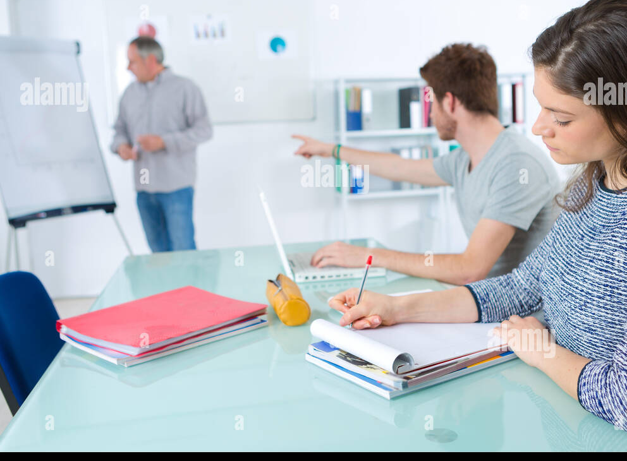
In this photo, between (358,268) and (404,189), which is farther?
(404,189)

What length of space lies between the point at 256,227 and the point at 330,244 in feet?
8.26

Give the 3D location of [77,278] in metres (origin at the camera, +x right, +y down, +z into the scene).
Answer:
(-1.65, 0.33, 4.42)

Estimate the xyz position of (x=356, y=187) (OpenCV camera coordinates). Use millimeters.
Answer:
(308, -312, 4436)

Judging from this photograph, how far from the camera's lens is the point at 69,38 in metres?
4.18

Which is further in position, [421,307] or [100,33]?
[100,33]

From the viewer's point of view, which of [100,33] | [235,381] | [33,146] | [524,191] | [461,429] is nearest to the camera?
[461,429]

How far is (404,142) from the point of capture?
15.1 ft

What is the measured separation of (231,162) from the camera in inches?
175

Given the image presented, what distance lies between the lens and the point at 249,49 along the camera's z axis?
4.38 m

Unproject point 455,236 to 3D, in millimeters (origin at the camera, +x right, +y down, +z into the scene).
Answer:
(1052, 44, 4557)

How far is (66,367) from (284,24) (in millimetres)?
3612

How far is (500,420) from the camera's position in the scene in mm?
902

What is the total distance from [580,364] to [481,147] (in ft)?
3.77

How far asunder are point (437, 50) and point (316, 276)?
3259 millimetres

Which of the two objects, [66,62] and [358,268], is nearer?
[358,268]

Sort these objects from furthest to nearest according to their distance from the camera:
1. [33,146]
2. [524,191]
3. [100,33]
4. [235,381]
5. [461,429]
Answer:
[100,33] > [33,146] > [524,191] > [235,381] > [461,429]

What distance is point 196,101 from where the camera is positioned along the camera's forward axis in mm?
3779

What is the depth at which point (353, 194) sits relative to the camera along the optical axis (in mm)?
4431

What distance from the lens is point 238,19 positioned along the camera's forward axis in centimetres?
432

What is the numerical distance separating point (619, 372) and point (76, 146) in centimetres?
323

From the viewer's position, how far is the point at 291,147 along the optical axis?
14.8 feet

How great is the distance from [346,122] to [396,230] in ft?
3.11
